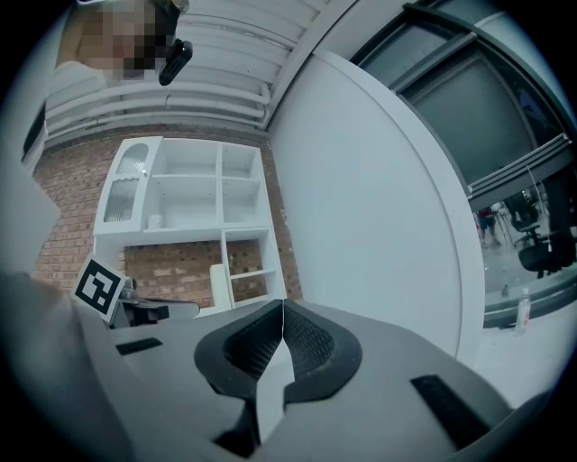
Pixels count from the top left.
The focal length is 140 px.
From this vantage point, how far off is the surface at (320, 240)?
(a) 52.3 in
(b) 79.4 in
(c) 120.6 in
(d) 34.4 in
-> d
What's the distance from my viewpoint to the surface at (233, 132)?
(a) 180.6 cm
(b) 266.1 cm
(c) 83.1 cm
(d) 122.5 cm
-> d
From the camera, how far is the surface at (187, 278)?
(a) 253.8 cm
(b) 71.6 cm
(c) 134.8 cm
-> b
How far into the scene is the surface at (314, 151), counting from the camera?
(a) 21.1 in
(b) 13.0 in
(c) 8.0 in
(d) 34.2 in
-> d
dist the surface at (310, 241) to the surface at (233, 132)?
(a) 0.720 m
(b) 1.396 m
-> b
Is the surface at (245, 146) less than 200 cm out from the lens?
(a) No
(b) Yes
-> b
